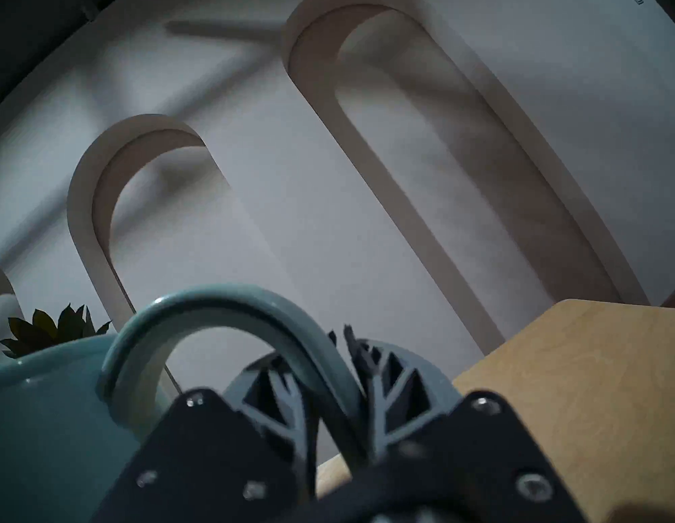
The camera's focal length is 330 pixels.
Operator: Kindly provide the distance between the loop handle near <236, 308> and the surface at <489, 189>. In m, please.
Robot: 1.67
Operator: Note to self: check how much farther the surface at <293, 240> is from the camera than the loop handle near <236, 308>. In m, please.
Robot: 1.28
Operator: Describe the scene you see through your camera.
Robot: My dark gripper with grey ribbed fingers is at the curved handle of a teal, mug-like container. Behind it is a pale wall with rounded, arch-shaped recesses, with some green leaves at the left and a light wooden surface at the right. The view is tilted and rather dimly lit.
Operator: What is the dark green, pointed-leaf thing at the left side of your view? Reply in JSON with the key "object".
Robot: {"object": "plant"}
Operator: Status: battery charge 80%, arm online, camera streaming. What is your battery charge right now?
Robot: My battery charge is 80%.
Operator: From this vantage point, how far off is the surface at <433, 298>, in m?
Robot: 1.33
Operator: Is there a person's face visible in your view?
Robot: No, I don't see a person's face.
